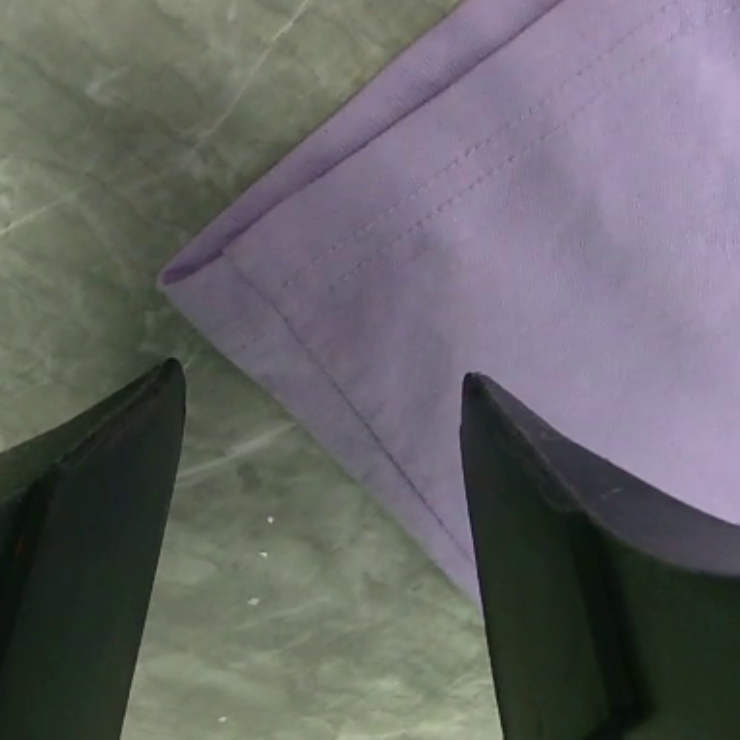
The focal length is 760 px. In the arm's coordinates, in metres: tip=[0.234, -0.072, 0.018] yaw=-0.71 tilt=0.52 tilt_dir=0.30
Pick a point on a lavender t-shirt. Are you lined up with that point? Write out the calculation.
Lavender t-shirt: at (655, 190)
Where the gripper would land: (308, 359)
Gap right in the picture ≈ 0.075 m
Gap up in the picture ≈ 0.033 m
Picture right, in the arm's axes = (cos(yaw), sin(yaw)) = (cos(-0.71), sin(-0.71)) = (0.758, -0.652)
Picture up, in the arm's axes = (-sin(yaw), cos(yaw)) = (0.652, 0.758)
Move = gap right · picture right + gap up · picture up = 0.075 · (0.758, -0.652) + 0.033 · (0.652, 0.758) = (0.078, -0.024) m
Goal = tip + move = (0.234, -0.072) + (0.078, -0.024) = (0.312, -0.096) m
Length of the move = √(0.078² + (-0.024)²) = 0.082 m
Lined up (within 0.02 m)? 0.082 ≥ 0.02, so no
